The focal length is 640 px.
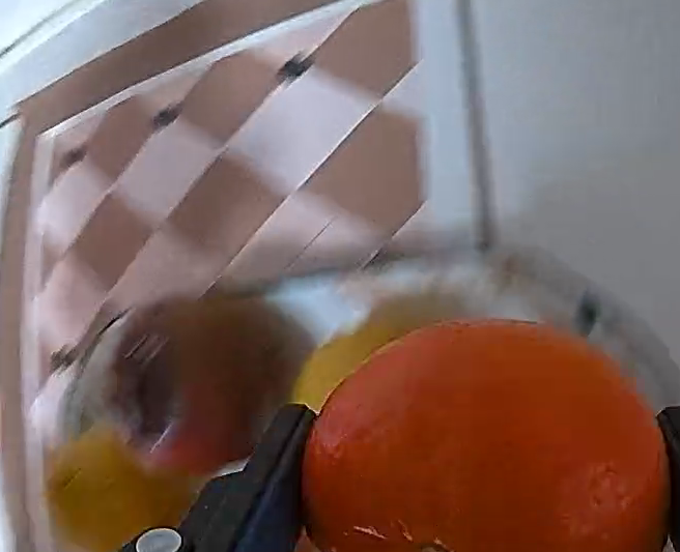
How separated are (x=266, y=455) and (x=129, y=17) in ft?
1.026

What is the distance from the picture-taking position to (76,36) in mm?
343

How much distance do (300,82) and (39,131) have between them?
0.222 m

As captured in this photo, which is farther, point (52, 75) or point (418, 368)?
point (52, 75)

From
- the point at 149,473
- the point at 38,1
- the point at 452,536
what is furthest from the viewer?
the point at 38,1

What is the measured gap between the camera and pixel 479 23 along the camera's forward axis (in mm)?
236

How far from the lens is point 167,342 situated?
0.652 ft

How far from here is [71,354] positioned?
333 mm

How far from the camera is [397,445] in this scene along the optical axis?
83 mm

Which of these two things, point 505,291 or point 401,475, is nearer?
point 401,475

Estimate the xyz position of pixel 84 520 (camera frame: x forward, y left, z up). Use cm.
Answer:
(21.6, 10.0, -9.0)

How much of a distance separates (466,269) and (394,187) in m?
0.061

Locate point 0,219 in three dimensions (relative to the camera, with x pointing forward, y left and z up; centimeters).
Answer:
(40.4, 24.2, 3.6)

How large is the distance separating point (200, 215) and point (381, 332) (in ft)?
0.486

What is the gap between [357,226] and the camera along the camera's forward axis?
0.248 meters

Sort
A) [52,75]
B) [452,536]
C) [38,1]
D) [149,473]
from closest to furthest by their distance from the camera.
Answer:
[452,536] → [149,473] → [38,1] → [52,75]

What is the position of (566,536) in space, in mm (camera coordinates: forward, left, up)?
(73, -27, -34)

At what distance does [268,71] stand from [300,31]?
0.024 meters

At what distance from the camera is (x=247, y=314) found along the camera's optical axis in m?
0.224

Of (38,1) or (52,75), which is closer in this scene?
(38,1)

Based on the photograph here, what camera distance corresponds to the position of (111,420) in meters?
0.202

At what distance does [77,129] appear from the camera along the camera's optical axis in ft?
1.208

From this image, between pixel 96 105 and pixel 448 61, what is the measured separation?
22.8 cm
